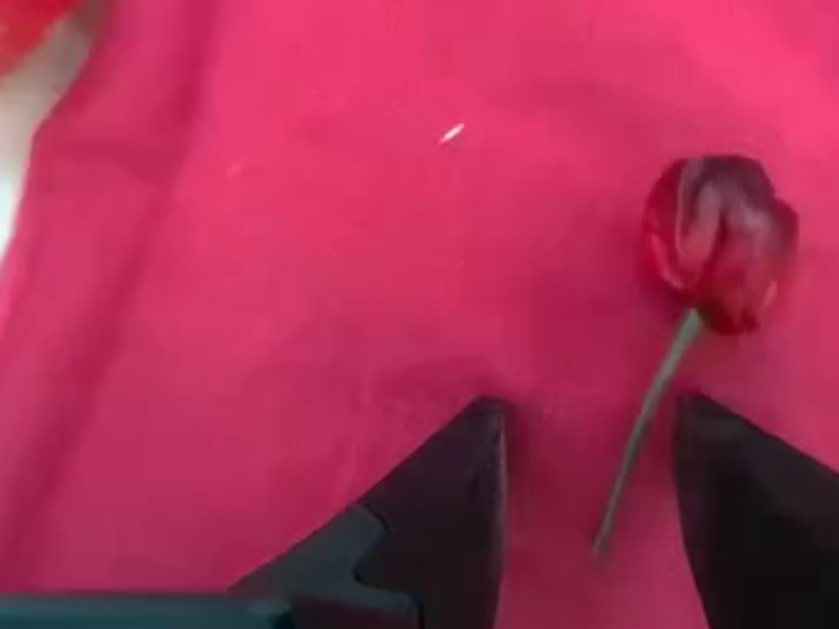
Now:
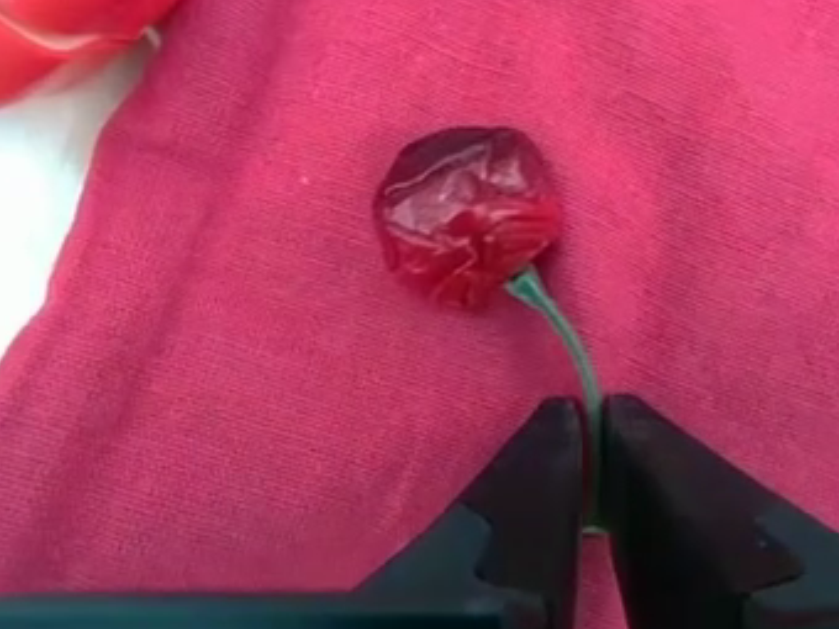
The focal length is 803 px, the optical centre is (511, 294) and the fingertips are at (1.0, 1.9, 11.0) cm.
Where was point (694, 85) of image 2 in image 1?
[637, 54]
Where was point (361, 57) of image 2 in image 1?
[292, 50]
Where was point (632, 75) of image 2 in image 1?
[572, 49]
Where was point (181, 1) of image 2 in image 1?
[98, 4]
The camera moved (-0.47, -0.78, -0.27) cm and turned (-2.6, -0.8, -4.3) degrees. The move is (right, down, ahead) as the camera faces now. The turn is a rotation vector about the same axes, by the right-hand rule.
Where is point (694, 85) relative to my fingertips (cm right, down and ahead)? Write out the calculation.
Same point in image 1: (637, 54)
Lens distortion: small
Without the rotation = (637, 54) rotated by (2.6, 0.8, 4.3) degrees = (670, 24)
Shift in y = 24 − 85 = -61 px
Pixels from centre = 24 − 294 = -270 px
Depth = (focal length × move down − pixels from centre × move ahead) ÷ shift = (803 × (-0.78) − (-270) × (-0.27)) ÷ (-61) = (-626.34 − 72.9) ÷ (-61) = -699.24 ÷ (-61) = 11.5 cm
Right of the camera = (x − centre x) × depth ÷ focal length = (694 − 511) × 11.5 ÷ 803 = 2.6 cm
Down from the camera = (y − centre y) × depth ÷ focal length = (85 − 294) × 11.5 ÷ 803 = -3.0 cm
Offset = (right, down, depth) − fingertips = (2.6, -3.0, 11.5) − (1.0, 1.9, 11.0) = (1.6, -4.9, 0.5) cm
Would the fingertips close on that exact spot? no
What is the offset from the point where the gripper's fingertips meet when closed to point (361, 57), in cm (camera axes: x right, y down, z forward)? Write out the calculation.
Same point in image 1: (292, 50)
Lens distortion: small
Without the rotation = (292, 50) rotated by (2.6, 0.8, 4.3) degrees = (321, -5)
Shift in y = -5 − 57 = -62 px
Pixels from centre = -5 − 294 = -299 px
Depth = (focal length × move down − pixels from centre × move ahead) ÷ shift = (803 × (-0.78) − (-299) × (-0.27)) ÷ (-62) = (-626.34 − 80.73) ÷ (-62) = -707.07 ÷ (-62) = 11.4 cm
Right of the camera = (x − centre x) × depth ÷ focal length = (361 − 511) × 11.4 ÷ 803 = -2.1 cm
Down from the camera = (y − centre y) × depth ÷ focal length = (57 − 294) × 11.4 ÷ 803 = -3.4 cm
Offset = (right, down, depth) − fingertips = (-2.1, -3.4, 11.4) − (1.0, 1.9, 11.0) = (-3.1, -5.3, 0.4) cm
Would the fingertips close on that exact spot? no
